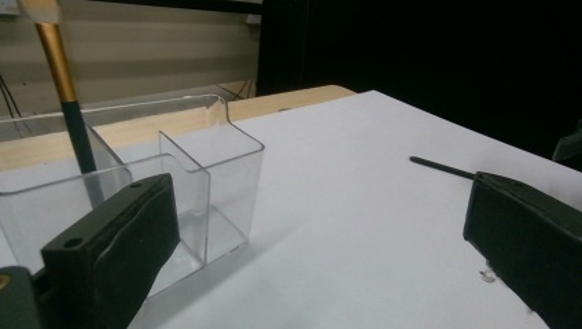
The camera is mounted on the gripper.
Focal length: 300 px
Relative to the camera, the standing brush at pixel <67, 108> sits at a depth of 6 in.
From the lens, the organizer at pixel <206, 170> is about 6 in away.
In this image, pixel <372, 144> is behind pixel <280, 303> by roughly 9 in.
